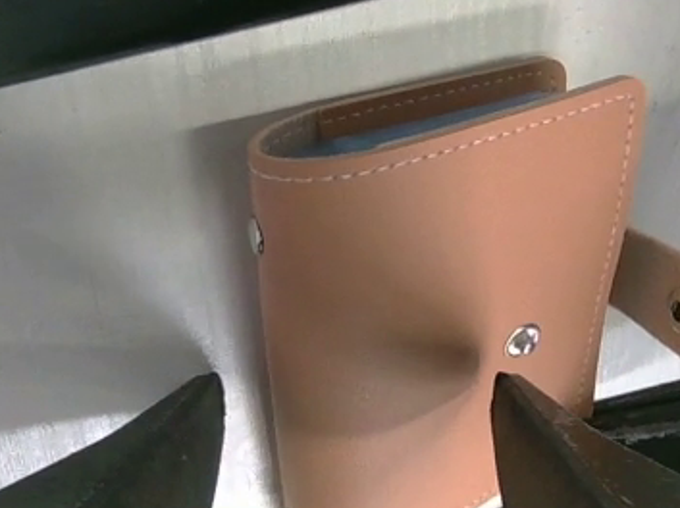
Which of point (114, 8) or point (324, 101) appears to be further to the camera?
point (324, 101)

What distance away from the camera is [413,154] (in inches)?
4.87

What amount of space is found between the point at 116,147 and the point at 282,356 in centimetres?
4.8

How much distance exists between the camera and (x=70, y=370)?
13.6cm

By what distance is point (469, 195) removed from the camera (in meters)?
0.132

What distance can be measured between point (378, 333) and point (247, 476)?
5.2cm

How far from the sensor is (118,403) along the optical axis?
0.143 metres

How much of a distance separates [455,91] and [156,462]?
3.52 inches

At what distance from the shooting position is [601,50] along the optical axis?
0.164 m

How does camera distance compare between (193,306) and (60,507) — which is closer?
(60,507)

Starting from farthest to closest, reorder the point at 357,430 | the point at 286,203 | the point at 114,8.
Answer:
1. the point at 357,430
2. the point at 286,203
3. the point at 114,8

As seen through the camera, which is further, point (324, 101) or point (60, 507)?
point (324, 101)

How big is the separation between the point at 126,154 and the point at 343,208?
0.037m

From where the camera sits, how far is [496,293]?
14.5cm

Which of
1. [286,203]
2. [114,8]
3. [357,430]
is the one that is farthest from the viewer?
[357,430]

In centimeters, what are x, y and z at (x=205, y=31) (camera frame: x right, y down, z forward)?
(-1.1, -1.9, 6.5)

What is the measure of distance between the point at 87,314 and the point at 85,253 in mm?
12

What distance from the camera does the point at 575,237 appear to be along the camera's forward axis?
0.492 ft

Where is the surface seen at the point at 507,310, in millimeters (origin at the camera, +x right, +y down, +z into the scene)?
(33, 11, 149)

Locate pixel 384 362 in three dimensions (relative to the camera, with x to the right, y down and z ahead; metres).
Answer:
(0.008, 0.020, 0.141)

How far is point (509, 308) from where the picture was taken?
0.149 meters

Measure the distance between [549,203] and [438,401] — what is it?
4.5cm

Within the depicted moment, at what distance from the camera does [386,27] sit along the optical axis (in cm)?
13.9
